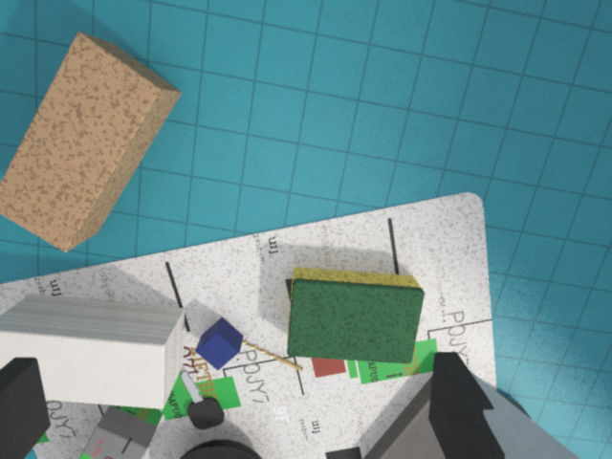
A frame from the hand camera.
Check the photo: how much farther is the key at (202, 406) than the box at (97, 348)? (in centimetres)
About 7.2 cm.
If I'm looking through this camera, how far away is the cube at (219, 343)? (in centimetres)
About 29.1 cm.
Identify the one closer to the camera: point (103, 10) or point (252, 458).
Point (103, 10).
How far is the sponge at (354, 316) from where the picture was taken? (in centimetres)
About 28.2 cm.
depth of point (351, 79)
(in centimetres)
About 26.5 cm.
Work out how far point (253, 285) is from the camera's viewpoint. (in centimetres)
About 30.4 cm.
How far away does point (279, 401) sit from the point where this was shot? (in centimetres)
About 33.5 cm.
